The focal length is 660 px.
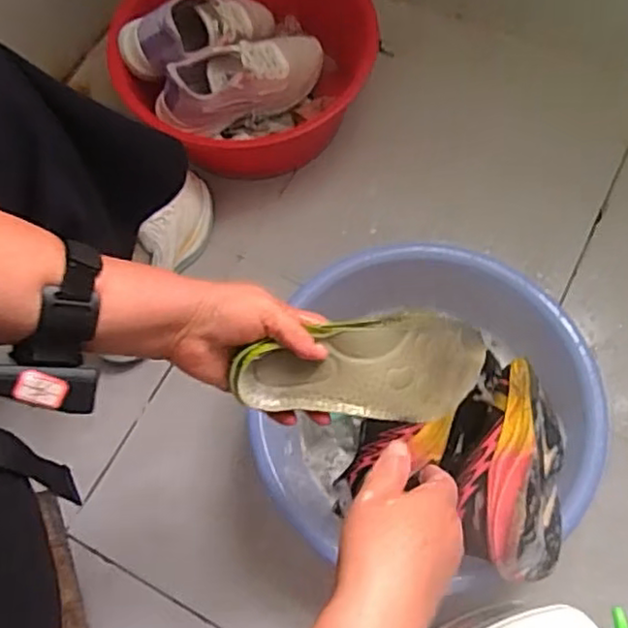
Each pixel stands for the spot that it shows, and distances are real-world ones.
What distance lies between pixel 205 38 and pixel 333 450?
548 mm

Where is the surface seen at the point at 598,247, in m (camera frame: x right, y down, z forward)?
(0.372, -0.087, 0.863)

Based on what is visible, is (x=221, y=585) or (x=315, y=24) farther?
(x=315, y=24)

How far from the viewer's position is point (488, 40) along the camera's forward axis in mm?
1026

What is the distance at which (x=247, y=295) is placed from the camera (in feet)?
1.544

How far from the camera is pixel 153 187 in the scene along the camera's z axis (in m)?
0.664

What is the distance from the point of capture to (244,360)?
47.0cm

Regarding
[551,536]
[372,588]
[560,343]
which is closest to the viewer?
[372,588]

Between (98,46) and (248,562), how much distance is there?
0.784 meters

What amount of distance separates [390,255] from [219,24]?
1.253ft

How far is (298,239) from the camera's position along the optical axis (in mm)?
896

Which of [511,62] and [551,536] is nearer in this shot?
[551,536]

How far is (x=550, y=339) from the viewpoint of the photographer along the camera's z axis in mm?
705

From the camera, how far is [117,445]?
787 millimetres

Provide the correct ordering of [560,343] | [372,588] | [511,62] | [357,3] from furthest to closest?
[511,62]
[357,3]
[560,343]
[372,588]

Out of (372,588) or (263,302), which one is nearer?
(372,588)

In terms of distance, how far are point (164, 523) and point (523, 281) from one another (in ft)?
1.602

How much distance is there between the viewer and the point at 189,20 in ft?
2.804

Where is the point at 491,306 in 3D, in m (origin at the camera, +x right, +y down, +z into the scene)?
(0.205, -0.008, 0.760)

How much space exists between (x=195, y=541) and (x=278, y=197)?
1.519ft

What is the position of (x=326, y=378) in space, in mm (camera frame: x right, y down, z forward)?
(9, 48, 489)

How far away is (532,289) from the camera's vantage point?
0.710 m

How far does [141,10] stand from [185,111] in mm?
153
